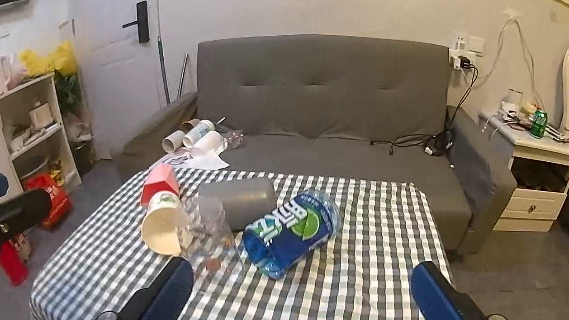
Prompt: What is the real-world size of the blue bottle at its longest?
A. 23.5 centimetres B. 12.2 centimetres C. 6.3 centimetres
Response: B

Prompt: open gripper how much for the blue bottle?
A. 6.2 centimetres B. 1.5 centimetres C. 3.0 centimetres
Response: A

Prompt: How far away does the paper cup at column 166, row 218 sit from the point where this was shot?
A. 141.9 centimetres B. 294.0 centimetres C. 68.5 centimetres D. 33.1 centimetres
Response: D

Prompt: How far is it from the blue bottle at column 279, row 238 over to the paper cup at column 166, row 218?
A. 16.0 centimetres B. 4.8 centimetres C. 29.2 centimetres D. 8.7 centimetres
Response: A

